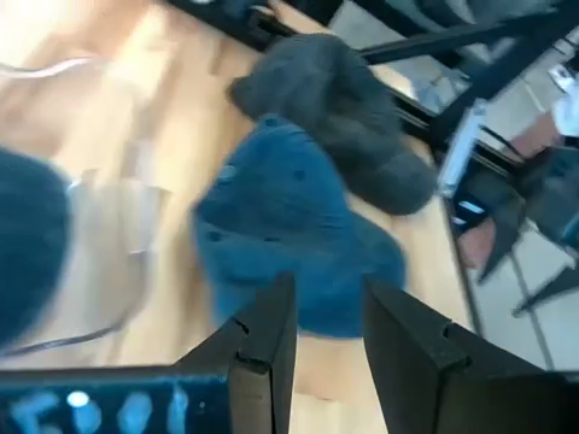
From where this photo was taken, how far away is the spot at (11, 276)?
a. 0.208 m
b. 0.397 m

a

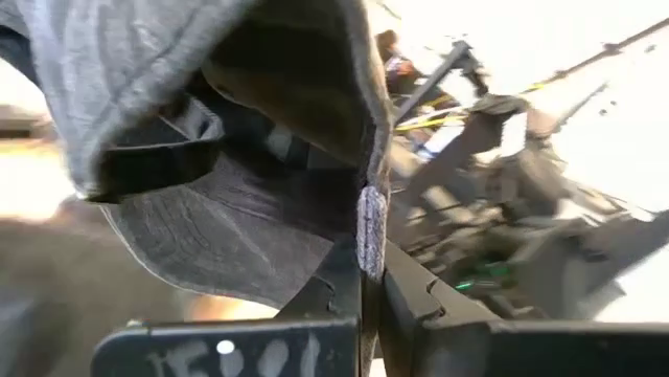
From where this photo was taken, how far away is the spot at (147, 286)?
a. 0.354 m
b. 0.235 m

a

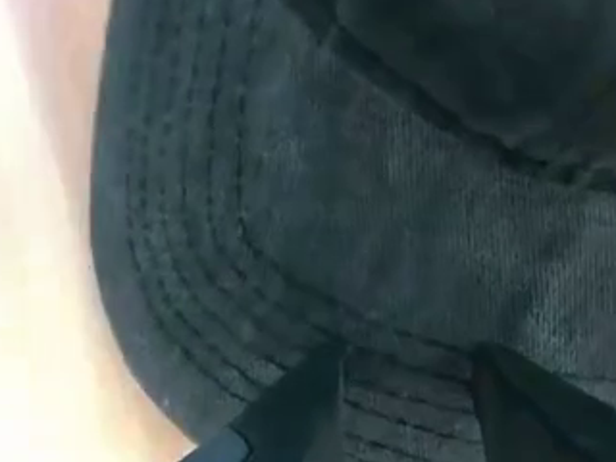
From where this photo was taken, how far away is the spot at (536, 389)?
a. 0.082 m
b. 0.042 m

a

